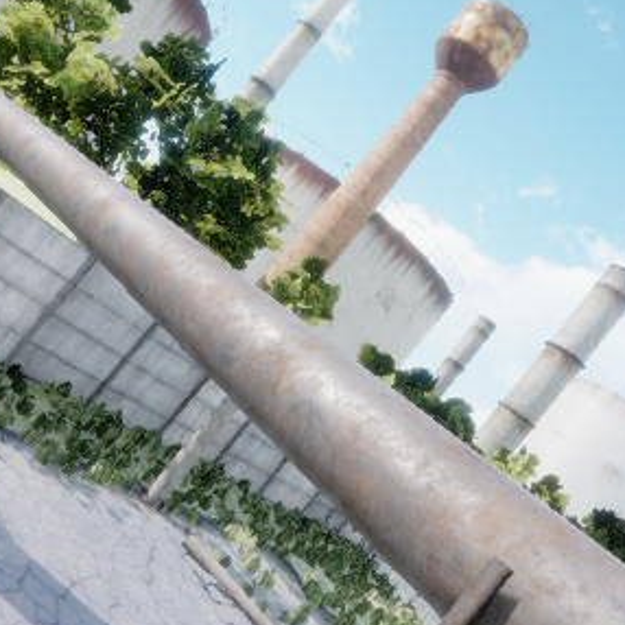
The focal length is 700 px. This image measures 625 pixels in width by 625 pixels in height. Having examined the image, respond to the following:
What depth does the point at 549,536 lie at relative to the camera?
2.51 m

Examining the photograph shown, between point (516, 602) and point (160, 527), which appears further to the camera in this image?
point (160, 527)

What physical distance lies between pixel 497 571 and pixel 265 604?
1464cm

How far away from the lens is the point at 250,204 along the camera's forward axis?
20.1 metres

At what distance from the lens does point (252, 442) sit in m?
24.7

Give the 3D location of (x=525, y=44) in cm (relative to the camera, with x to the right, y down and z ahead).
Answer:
(2040, -2618, 6947)

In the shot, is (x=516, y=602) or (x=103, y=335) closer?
(x=516, y=602)

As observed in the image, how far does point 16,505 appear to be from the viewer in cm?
1194

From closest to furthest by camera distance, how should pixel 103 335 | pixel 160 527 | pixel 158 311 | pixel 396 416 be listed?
pixel 396 416
pixel 158 311
pixel 160 527
pixel 103 335

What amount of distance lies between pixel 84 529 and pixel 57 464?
2286 millimetres

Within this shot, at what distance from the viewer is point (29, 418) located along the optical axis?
1595cm

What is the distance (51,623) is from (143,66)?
47.6 feet

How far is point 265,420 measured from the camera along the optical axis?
3.42 meters

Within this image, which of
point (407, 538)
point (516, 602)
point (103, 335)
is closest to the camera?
point (516, 602)

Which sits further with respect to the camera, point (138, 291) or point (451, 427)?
point (451, 427)

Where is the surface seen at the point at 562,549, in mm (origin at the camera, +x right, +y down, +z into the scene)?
(826, 792, 2462)

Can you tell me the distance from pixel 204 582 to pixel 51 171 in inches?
454

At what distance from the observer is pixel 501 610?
241cm

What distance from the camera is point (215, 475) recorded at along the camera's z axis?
2334 cm

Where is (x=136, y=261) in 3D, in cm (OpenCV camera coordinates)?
(-118, -34, 452)

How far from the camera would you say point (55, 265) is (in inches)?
687

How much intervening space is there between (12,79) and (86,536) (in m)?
15.8

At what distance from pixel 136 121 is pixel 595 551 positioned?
1797 centimetres
